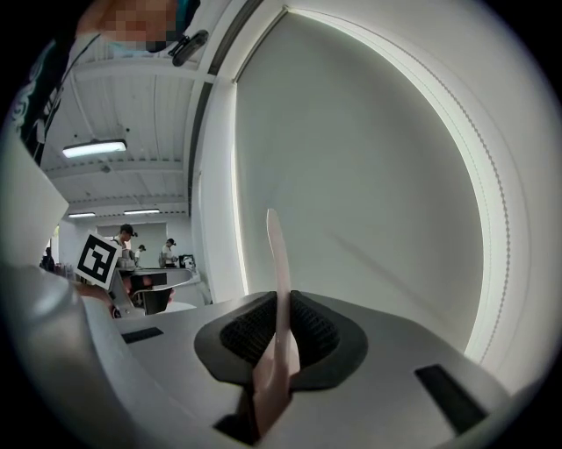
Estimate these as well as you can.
Compute the depth of the spot at pixel column 172, row 161 in camera coordinates. Use m. Roughly is fine. Answer in a sentence.

It's 2.2m away.

Which object has the greater depth, the spot at pixel column 190, row 159 or the spot at pixel column 162, row 200? Answer in a sentence.

The spot at pixel column 162, row 200 is the more distant one.

Find the distance between the spot at pixel column 233, row 297 and the camera. Use m. Roughly is fine. Answer in a sentence.

It's about 0.6m away.

